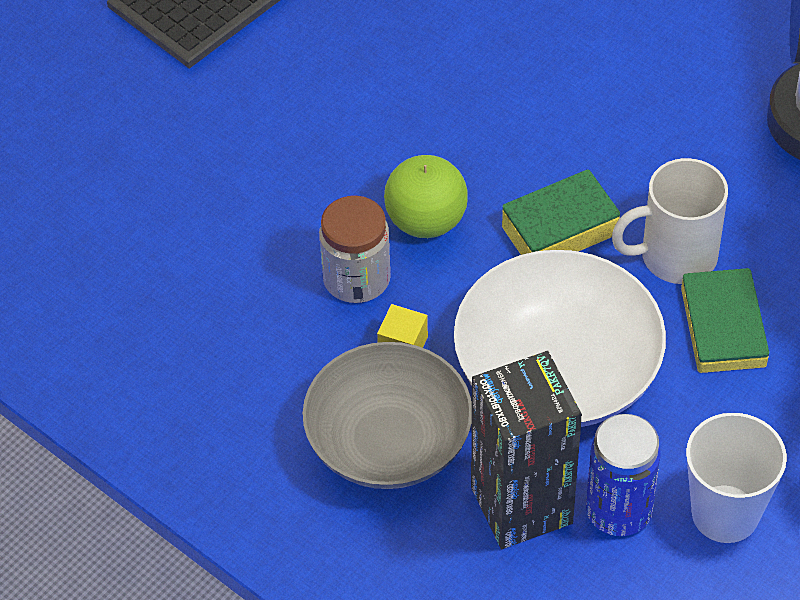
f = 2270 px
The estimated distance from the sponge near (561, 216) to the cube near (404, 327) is 0.7 ft.
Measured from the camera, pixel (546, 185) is 7.6 ft away.
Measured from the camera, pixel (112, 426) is 7.1 ft away.
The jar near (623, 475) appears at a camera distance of 6.5 ft.
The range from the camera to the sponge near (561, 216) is 7.4 ft.
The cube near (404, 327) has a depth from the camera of 7.1 ft.
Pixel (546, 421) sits 6.3 ft from the camera.
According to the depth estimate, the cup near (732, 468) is 6.8 ft from the camera.
